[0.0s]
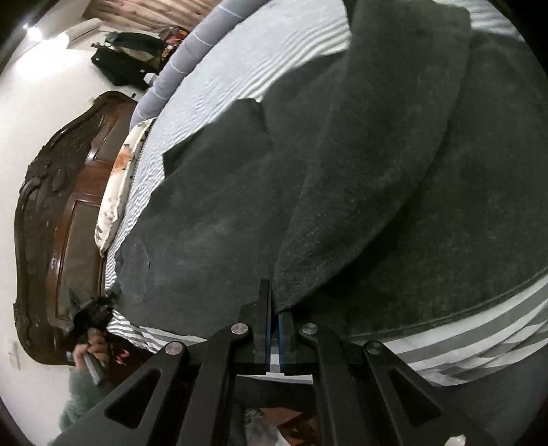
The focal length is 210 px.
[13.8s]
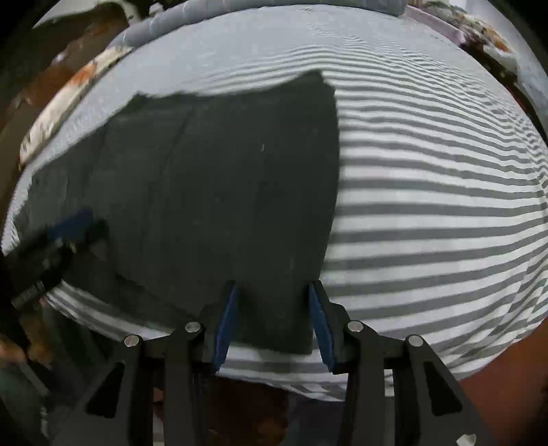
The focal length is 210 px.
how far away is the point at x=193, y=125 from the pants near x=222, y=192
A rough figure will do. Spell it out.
nine centimetres
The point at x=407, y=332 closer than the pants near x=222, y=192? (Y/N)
Y
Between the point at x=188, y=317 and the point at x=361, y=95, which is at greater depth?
the point at x=361, y=95
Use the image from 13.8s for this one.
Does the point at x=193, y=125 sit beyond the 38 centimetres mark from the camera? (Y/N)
N
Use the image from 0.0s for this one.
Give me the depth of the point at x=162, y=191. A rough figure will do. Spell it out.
twenty-seven centimetres
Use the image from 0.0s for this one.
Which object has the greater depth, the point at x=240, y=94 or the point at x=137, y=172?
the point at x=137, y=172
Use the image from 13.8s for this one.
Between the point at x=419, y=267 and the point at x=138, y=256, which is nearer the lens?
the point at x=419, y=267
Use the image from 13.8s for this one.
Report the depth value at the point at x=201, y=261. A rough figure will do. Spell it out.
fourteen centimetres
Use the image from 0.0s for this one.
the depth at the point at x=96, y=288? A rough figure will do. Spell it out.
seventy-eight centimetres
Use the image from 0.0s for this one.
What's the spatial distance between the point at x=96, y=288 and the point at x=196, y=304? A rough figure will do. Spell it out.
one hundred six centimetres
